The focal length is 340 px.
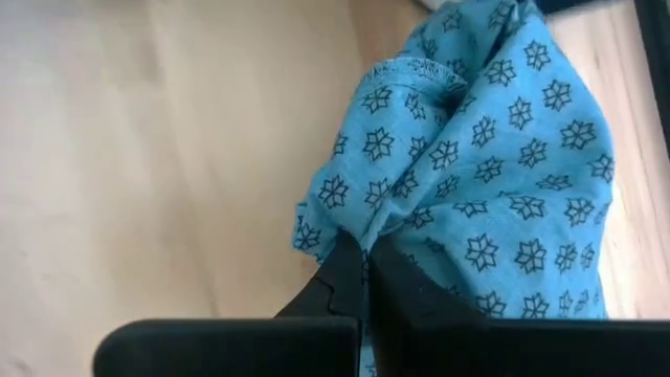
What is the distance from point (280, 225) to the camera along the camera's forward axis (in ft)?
0.605

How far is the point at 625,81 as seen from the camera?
28.7cm

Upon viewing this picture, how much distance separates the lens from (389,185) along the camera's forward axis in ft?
0.342

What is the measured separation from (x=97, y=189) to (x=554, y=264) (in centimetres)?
18.9

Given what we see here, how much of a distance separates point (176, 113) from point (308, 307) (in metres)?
0.146

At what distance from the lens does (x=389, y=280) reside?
7.4 centimetres

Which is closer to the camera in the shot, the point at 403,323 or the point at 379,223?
the point at 403,323

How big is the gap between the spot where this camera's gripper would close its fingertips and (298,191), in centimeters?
8.7

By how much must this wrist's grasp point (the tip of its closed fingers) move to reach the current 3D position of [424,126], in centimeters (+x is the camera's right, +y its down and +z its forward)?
(2.0, -4.0, 0.3)

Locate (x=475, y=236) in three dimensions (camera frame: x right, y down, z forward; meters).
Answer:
(0.043, 0.014, 0.102)

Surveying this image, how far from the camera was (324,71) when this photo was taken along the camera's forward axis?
197 mm

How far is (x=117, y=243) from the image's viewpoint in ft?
0.524

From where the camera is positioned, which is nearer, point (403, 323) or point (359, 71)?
point (403, 323)

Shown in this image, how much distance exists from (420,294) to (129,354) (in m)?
0.050

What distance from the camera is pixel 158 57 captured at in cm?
16.9

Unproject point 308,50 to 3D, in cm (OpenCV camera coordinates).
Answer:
(-1.4, -8.0, 19.5)

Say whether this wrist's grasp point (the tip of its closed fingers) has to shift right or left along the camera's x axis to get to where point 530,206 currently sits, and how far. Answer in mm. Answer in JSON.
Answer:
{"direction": "right", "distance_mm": 52}

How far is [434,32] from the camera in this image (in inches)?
4.95

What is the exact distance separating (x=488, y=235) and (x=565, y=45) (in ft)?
0.820

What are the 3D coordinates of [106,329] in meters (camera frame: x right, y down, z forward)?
(-0.106, 0.065, 0.156)

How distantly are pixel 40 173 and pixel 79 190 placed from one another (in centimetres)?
1.7

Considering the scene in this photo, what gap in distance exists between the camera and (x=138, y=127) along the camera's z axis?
0.541ft

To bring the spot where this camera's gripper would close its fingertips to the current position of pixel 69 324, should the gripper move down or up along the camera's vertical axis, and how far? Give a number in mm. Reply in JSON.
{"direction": "down", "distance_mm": 43}

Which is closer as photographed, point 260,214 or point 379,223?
point 379,223

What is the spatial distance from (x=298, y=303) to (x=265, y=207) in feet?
0.406

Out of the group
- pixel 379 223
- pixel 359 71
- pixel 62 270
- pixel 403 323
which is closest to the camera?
pixel 403 323

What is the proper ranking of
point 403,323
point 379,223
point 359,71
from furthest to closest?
1. point 359,71
2. point 379,223
3. point 403,323
